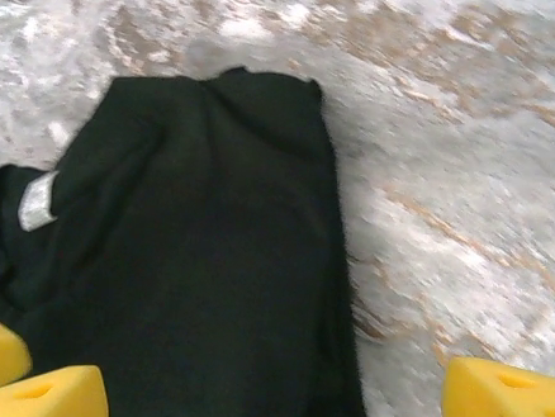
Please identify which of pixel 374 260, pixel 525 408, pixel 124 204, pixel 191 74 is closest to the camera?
pixel 525 408

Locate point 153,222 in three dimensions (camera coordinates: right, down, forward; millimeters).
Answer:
(-57, 6, 228)

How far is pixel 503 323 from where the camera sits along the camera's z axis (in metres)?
0.176

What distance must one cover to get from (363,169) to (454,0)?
0.261 feet

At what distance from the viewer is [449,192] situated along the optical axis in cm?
19.3

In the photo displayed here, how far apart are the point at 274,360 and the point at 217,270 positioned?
44 millimetres

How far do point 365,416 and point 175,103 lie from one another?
0.160 meters

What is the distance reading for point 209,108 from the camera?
228 mm

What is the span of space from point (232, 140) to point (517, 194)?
0.117 meters

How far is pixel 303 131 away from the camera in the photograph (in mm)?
209

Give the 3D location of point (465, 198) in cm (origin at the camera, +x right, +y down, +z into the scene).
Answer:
(7.2, -0.4, 18.9)

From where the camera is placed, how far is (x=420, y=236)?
0.196 metres

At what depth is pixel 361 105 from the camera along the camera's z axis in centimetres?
21.9

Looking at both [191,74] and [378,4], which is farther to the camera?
[191,74]

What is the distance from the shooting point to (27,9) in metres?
0.389

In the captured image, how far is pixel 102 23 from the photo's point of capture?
0.332 meters

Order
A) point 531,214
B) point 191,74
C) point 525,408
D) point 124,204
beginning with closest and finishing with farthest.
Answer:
point 525,408 < point 531,214 < point 124,204 < point 191,74

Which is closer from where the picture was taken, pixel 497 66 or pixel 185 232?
pixel 497 66

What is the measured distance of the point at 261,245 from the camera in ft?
0.677

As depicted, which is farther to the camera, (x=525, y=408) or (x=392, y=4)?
(x=392, y=4)

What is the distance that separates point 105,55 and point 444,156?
0.769 ft

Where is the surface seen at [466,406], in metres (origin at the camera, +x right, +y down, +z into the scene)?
(0.032, 0.034, 0.085)

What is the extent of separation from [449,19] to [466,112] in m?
0.042
